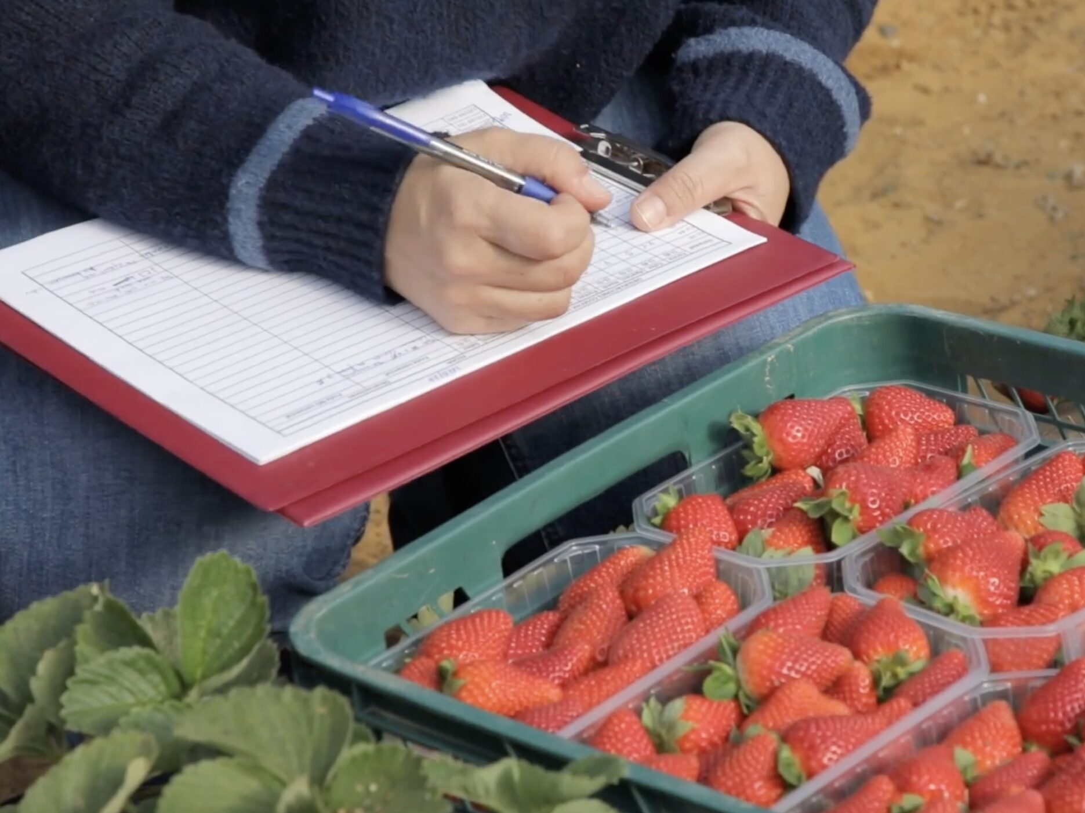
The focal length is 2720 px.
Depth of the blue ballpoint pen @ (x=440, y=147) from the viewer (centimetres)? Answer in a sentence.
The distance between the lens and the blue ballpoint pen @ (x=440, y=147) is 109.2 cm.
Please give distance of the point at (x=153, y=42) from the blue ballpoint pen @ (x=440, y=147). In centimetres, please. Answer in a sentence.
The estimated distance from the blue ballpoint pen @ (x=440, y=147) to the point at (x=153, y=42) is 14.0 cm.
What's the range from the camera to the metal clipboard clip @ (x=628, y=160) (centimetres)? Answer in a sentence.
From the lens, the metal clipboard clip @ (x=628, y=160) is about 124.2 cm away.
Checking: how far is the point at (x=908, y=673) from my camera right now (centimetres)? Tell me briefly.
The depth at the point at (x=908, y=673) is 99.9 cm.
